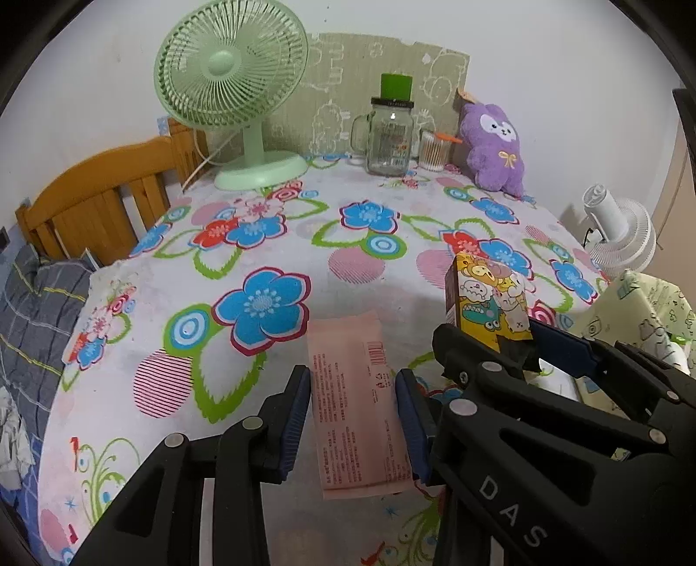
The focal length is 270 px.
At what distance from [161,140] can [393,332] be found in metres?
0.607

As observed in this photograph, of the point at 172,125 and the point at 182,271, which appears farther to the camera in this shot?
the point at 172,125

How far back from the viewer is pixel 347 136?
1.602ft

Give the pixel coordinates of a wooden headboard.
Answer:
[96,200]

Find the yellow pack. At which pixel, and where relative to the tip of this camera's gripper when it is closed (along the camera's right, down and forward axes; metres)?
(487, 305), offset (0.072, -0.034, -0.003)

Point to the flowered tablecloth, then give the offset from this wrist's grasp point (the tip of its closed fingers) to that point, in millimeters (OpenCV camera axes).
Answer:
[279, 244], offset (-76, -98, 141)

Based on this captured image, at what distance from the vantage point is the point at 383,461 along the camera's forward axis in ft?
0.316

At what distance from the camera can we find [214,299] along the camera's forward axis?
8.44 inches

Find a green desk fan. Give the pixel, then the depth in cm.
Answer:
(235, 87), 23.0 cm

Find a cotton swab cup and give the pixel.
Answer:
[433, 150]

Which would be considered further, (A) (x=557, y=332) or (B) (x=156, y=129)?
(B) (x=156, y=129)

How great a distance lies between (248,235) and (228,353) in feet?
0.520

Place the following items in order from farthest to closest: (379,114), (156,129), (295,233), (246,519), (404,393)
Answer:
(156,129), (379,114), (295,233), (404,393), (246,519)

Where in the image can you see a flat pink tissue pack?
[355,401]

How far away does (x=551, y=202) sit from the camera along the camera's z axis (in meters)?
0.595

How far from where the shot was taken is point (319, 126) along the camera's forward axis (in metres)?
0.466

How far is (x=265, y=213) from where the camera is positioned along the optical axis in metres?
0.318

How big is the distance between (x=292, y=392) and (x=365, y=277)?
0.519ft

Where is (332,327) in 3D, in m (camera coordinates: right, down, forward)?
(-0.010, 0.012, 0.138)

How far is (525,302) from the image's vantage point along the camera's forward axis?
13.1 cm

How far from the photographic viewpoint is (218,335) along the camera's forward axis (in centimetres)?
18.8

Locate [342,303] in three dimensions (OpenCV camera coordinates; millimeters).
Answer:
(-6, -1, 217)

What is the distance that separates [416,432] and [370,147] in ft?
1.436
